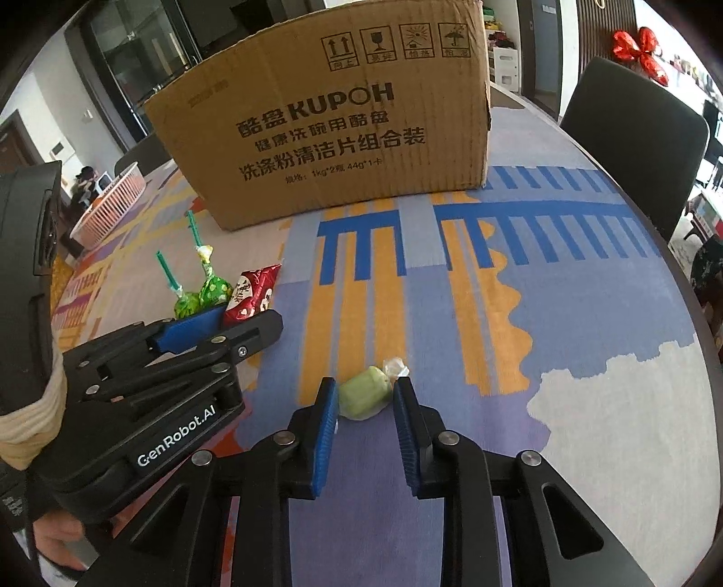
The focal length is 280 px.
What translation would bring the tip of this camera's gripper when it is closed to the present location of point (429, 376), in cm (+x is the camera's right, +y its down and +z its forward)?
(3.0, -0.5, 0.1)

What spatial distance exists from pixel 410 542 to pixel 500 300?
0.131 meters

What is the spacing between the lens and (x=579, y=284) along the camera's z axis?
134 millimetres

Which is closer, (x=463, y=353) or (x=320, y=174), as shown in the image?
(x=463, y=353)

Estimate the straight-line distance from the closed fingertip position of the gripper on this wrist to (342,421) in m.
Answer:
0.021

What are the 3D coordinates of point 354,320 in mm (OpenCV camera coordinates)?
(-6, 5, 155)

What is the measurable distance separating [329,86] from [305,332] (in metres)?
0.148

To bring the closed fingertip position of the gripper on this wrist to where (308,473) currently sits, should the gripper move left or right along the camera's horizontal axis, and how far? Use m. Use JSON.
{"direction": "left", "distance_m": 0.017}

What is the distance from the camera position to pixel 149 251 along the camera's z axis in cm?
27.4

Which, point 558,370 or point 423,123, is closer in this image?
point 558,370

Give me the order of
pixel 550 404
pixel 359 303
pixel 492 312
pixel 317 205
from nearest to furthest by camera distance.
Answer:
1. pixel 550 404
2. pixel 492 312
3. pixel 359 303
4. pixel 317 205

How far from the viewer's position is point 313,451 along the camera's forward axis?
0.071 m

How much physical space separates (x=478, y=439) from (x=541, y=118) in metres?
0.401

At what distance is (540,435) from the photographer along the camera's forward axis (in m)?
0.101

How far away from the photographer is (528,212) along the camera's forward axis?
0.171m

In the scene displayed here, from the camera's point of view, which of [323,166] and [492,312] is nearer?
[492,312]

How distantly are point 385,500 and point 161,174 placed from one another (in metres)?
0.773

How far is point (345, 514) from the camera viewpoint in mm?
102

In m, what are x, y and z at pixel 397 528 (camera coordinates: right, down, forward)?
(0.014, 0.096, 0.095)

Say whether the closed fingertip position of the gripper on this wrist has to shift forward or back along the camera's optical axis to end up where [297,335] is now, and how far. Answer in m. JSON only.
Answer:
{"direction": "forward", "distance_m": 0.029}

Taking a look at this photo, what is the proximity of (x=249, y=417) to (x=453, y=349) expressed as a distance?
11.6 centimetres

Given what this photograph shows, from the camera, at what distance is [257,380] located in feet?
0.487

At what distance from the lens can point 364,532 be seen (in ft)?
0.316

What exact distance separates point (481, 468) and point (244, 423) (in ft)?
0.412

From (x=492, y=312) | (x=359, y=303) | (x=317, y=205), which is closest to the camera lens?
(x=492, y=312)

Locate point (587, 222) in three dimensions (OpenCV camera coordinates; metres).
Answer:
(0.170, -0.068, 0.155)

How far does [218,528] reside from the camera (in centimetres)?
4.9
